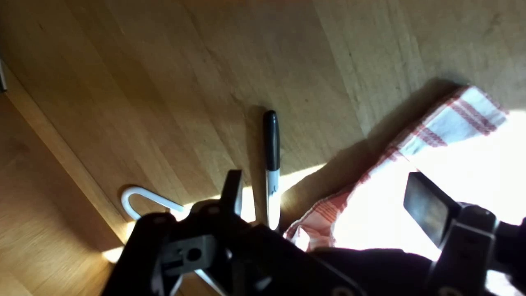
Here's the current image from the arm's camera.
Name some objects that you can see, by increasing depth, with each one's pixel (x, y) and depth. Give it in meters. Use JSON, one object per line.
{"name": "red and white cloth", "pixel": [471, 147], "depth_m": 0.203}
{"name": "white plastic hook", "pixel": [125, 195], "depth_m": 0.319}

